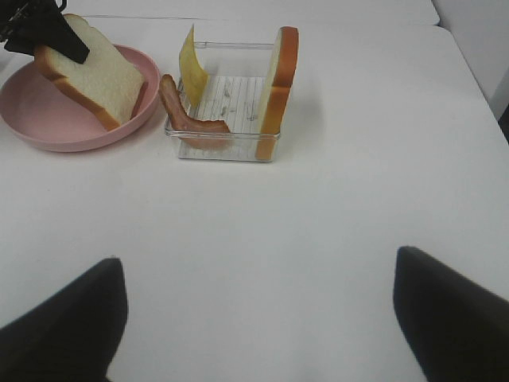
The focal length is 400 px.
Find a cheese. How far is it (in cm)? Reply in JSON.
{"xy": [192, 64], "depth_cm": 52.8}
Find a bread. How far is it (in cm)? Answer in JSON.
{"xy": [278, 79], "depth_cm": 38.9}
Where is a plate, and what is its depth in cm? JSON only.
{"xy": [48, 131], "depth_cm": 50.6}
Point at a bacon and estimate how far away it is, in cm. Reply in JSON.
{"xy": [181, 122], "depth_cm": 45.2}
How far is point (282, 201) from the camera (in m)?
0.438
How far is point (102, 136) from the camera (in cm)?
47.2
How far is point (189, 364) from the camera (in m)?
0.328
